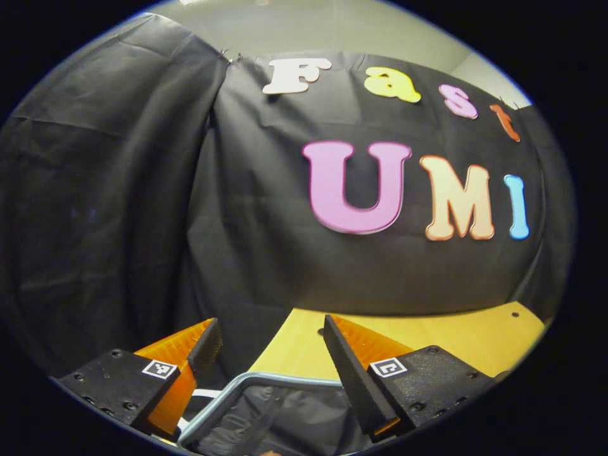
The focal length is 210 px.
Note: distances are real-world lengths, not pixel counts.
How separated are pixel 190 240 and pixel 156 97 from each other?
1.834 feet

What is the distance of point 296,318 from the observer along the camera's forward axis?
0.592 meters

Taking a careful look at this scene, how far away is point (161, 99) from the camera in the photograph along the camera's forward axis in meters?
0.365

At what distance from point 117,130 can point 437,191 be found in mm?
908

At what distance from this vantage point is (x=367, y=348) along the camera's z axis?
89 millimetres

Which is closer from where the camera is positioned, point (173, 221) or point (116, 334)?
point (116, 334)

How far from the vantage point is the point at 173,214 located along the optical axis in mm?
530

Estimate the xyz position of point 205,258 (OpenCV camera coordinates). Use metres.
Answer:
(-0.340, 0.119, 0.637)

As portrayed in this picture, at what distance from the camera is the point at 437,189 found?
0.531 metres

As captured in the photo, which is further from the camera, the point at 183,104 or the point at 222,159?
the point at 222,159

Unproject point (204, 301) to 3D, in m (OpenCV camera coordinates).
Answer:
(-0.363, 0.317, 0.647)

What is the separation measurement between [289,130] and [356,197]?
0.329 m

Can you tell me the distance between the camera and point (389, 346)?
0.087 meters

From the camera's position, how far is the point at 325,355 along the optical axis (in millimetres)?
413

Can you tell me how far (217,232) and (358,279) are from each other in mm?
505

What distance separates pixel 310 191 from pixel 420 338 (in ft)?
2.038

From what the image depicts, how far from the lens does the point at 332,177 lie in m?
0.584

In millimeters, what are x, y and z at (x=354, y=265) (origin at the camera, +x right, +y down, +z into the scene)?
(162, 131, 611)

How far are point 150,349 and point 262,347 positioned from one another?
0.783m

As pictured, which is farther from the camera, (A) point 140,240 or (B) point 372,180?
(B) point 372,180

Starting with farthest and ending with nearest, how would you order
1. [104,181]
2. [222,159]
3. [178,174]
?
[222,159], [178,174], [104,181]

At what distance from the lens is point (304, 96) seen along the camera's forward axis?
0.579 meters

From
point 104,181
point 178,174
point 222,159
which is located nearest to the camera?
point 104,181
